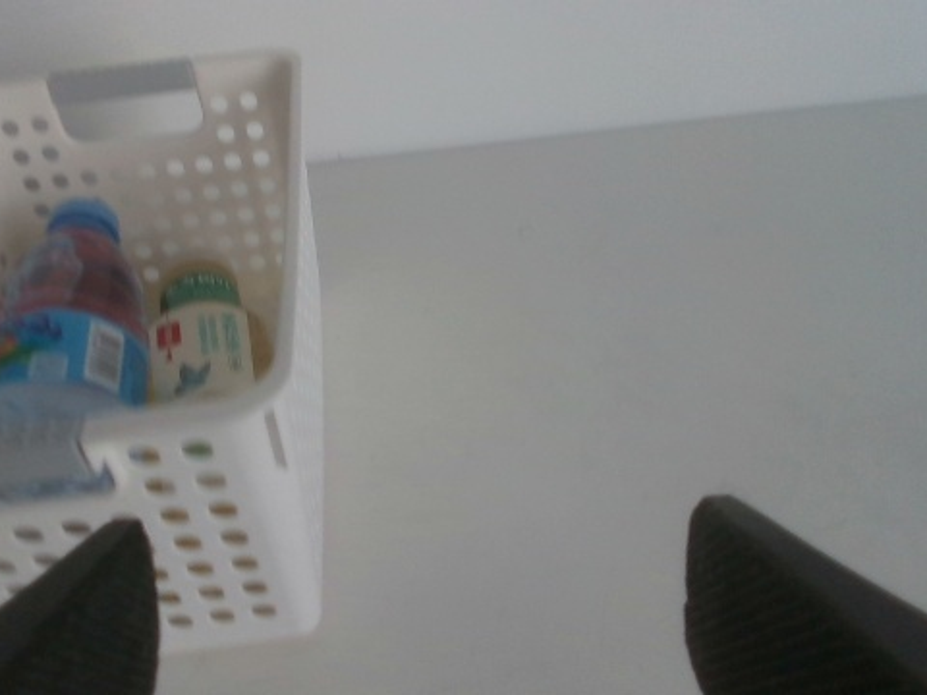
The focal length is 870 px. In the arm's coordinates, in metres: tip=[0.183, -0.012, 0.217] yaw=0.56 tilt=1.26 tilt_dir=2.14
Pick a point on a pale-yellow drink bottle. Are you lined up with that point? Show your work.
Pale-yellow drink bottle: at (203, 331)
Spot straight below the gripper: below the image
Error right in the image ≈ -0.098 m
Error up in the image ≈ 0.236 m
Image right, in the arm's axes = (cos(yaw), sin(yaw)) = (cos(0.56), sin(0.56)) = (0.847, 0.531)
Image up, in the arm's axes = (-sin(yaw), cos(yaw)) = (-0.531, 0.847)
Move = error right × image right + error up × image up = -0.098 × (0.847, 0.531) + 0.236 × (-0.531, 0.847) = (-0.208, 0.148) m
New position = tip + move = (0.183, -0.012) + (-0.208, 0.148) = (-0.025, 0.136) m
Length of the move = √((-0.208)² + 0.148²) = 0.255 m
Lined up (within 0.02 m)? 0.255 ≥ 0.02, so no
